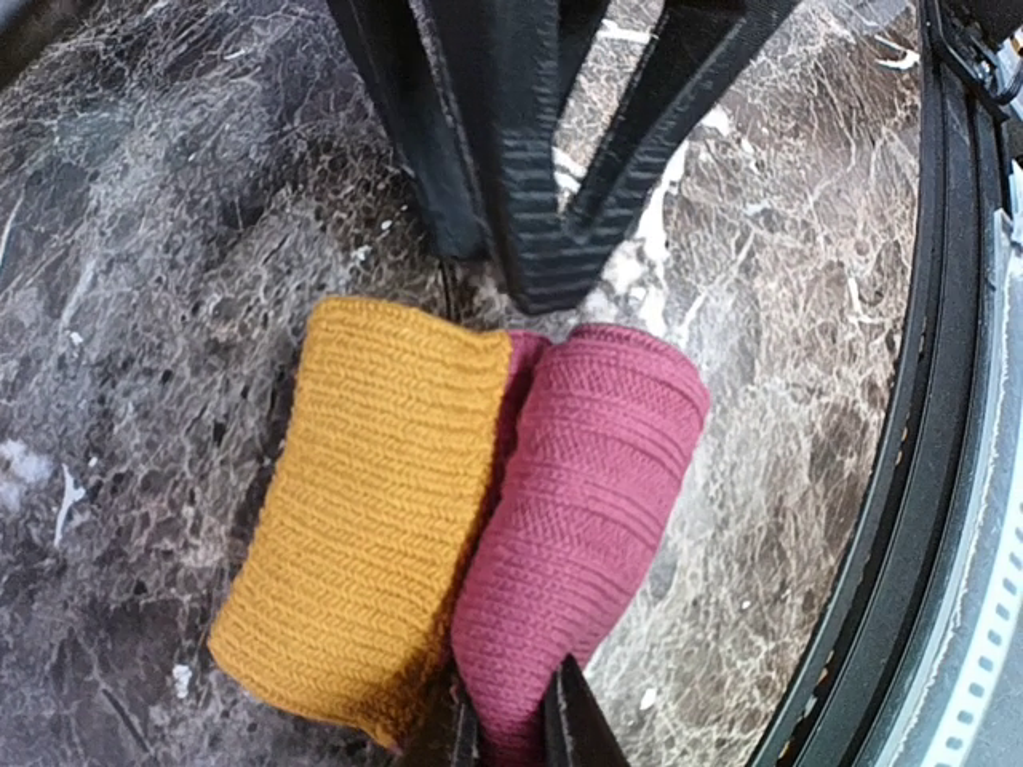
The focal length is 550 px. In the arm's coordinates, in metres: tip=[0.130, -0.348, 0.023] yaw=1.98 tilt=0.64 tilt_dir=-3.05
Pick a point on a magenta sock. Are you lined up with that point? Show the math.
Magenta sock: pixel (582, 496)
Going straight down, the gripper lands at: (509, 672)
Error right in the picture ≈ 0.008 m
Error up in the picture ≈ 0.034 m
Picture right, in the arm's axes = (cos(yaw), sin(yaw)) = (cos(1.98), sin(1.98)) = (-0.398, 0.917)
Picture up, in the arm's axes = (-sin(yaw), cos(yaw)) = (-0.917, -0.398)
Move = error right × picture right + error up × picture up = 0.008 × (-0.398, 0.917) + 0.034 × (-0.917, -0.398) = (-0.034, -0.006) m
New position = tip + move = (0.130, -0.348) + (-0.034, -0.006) = (0.096, -0.354) m
Distance to move = √((-0.034)² + (-0.006)²) = 0.035 m
Lined up (within 0.02 m)? 0.035 ≥ 0.02, so no
